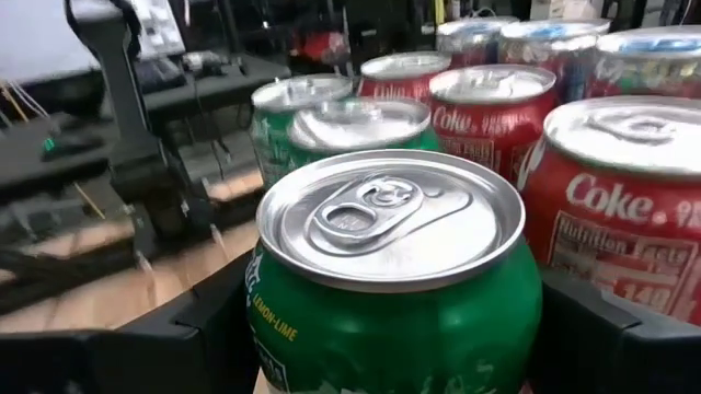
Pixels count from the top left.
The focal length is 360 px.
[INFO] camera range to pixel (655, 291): 9.2 cm
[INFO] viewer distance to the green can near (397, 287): 5.8 cm
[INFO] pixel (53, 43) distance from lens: 223.8 cm
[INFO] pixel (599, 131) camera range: 10.8 cm
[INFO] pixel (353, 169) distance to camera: 9.1 cm
